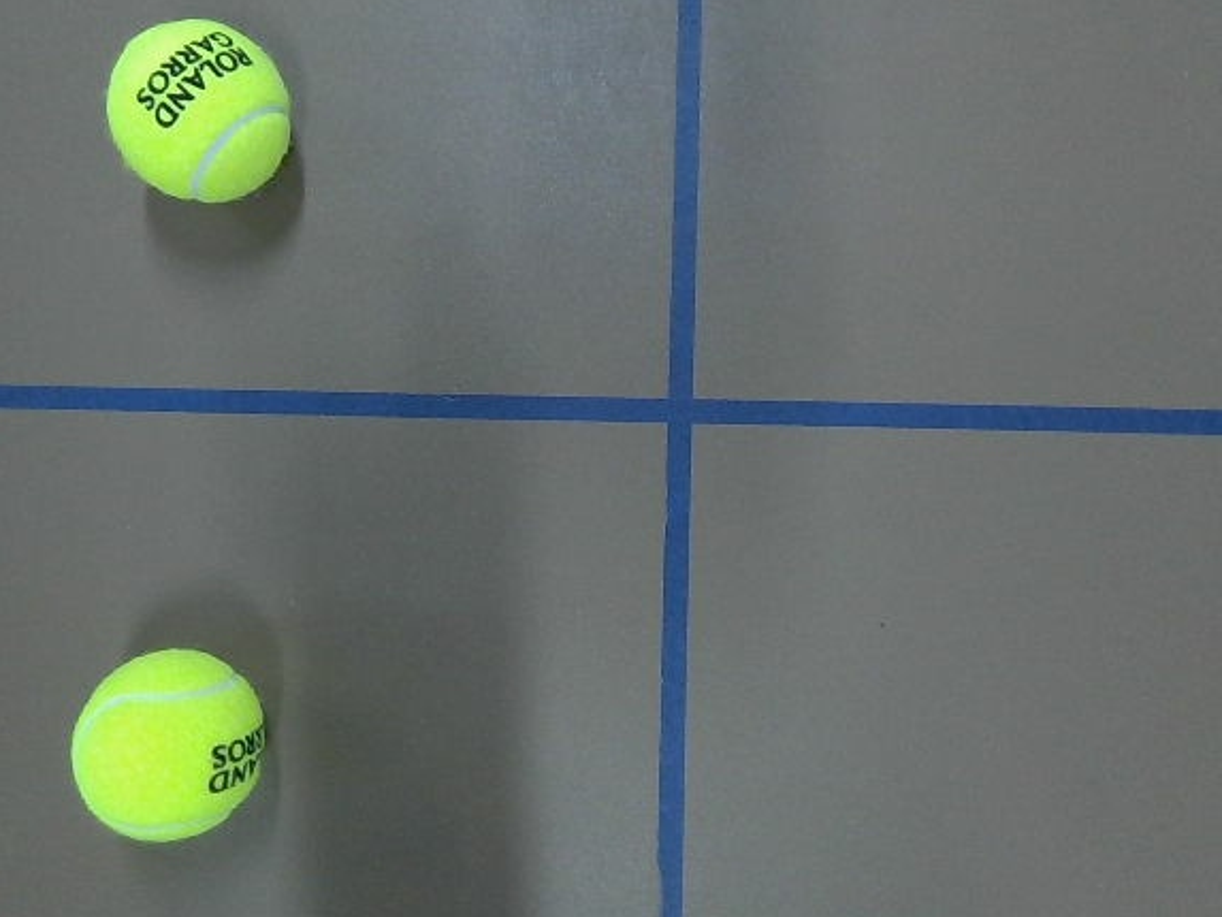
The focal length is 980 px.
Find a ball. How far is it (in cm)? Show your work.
Location: (167, 743)
Endpoints: (103, 681), (231, 809)
Size in the image = √((231 - 103)² + (809 - 681)²) = 181 px
Real size ≈ 6.5 cm
Distance from the camera = focal length · real size / size in the image = 980 · 6.5 / 181 = 35.2 cm
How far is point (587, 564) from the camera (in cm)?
40.2
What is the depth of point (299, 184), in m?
0.422
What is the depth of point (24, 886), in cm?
40.5
